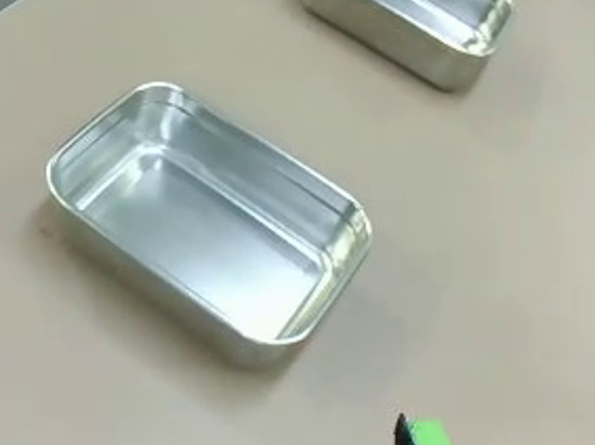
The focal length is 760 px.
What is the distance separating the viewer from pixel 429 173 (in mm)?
600

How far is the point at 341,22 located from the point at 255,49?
9.4 cm

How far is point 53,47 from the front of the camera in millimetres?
563

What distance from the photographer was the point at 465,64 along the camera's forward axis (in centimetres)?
64.0

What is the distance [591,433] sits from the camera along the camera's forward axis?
19.89 inches

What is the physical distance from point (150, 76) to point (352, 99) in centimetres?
16.6

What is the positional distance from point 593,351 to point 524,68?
30.6 cm

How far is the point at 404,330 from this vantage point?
50.8 centimetres

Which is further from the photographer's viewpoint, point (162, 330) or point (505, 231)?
point (505, 231)

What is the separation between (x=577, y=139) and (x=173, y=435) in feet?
1.555

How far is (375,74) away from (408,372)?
0.909ft

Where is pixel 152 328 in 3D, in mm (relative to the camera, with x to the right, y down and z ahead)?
(-87, 64, 451)

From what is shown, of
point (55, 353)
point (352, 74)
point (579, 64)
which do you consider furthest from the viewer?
point (579, 64)

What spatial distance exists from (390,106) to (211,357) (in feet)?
0.935

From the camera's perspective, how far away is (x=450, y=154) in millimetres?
622

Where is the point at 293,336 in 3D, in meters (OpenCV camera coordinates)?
(-0.002, 0.069, 0.461)

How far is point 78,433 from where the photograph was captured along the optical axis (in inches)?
15.74

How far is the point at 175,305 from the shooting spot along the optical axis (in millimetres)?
439

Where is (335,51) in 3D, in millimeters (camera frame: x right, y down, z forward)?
(35, -148, 654)

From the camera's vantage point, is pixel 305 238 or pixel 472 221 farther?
pixel 472 221

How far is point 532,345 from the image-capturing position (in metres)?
0.533

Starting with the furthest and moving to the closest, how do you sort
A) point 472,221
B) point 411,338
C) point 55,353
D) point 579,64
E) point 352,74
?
point 579,64 → point 352,74 → point 472,221 → point 411,338 → point 55,353

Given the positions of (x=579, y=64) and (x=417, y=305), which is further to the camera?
(x=579, y=64)
